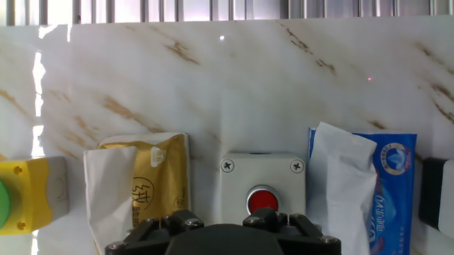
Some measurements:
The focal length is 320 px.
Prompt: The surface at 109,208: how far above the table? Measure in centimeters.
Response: Approx. 8.1 cm.

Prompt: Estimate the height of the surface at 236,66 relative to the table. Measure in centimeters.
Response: Approx. 0.0 cm.

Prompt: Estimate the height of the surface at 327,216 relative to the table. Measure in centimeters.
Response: Approx. 5.3 cm.

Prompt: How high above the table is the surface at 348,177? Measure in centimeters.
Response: Approx. 6.3 cm.

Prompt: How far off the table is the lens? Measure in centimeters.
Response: Approx. 36.2 cm.

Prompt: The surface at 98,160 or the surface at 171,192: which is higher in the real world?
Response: The surface at 98,160.

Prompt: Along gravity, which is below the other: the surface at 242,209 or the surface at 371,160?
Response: The surface at 371,160.

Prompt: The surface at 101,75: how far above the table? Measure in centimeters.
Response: Approx. 0.0 cm.

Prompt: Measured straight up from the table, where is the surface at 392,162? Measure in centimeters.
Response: Approx. 5.0 cm.

